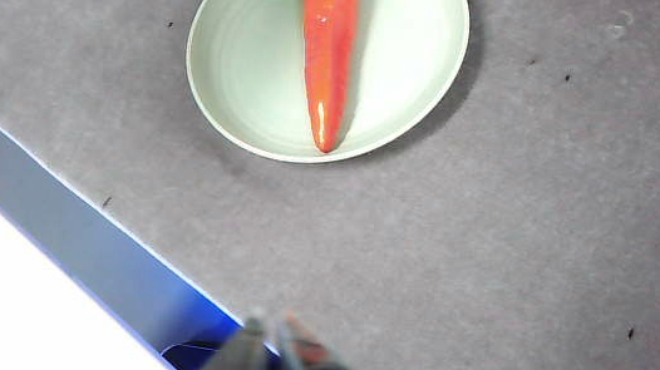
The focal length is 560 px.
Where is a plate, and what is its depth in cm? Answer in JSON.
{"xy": [245, 38], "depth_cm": 44.2}
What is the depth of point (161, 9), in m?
0.473
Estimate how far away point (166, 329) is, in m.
1.179
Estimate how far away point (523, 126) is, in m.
0.366
